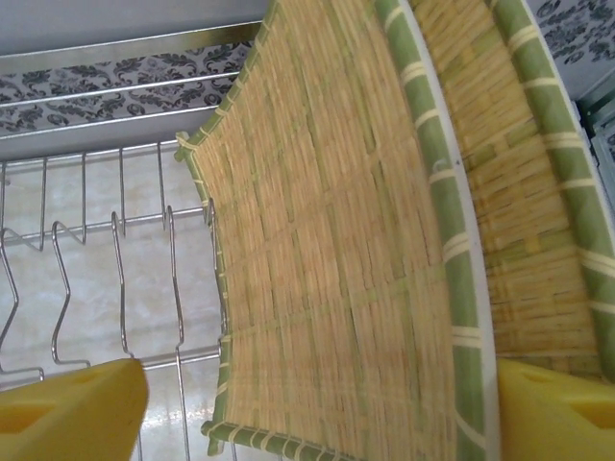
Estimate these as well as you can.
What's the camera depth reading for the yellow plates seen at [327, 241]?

approx. 15.4 cm

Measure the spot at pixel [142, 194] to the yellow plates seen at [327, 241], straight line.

approx. 22.1 cm

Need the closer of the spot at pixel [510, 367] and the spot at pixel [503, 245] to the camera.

the spot at pixel [510, 367]

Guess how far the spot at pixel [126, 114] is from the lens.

approx. 29.2 cm

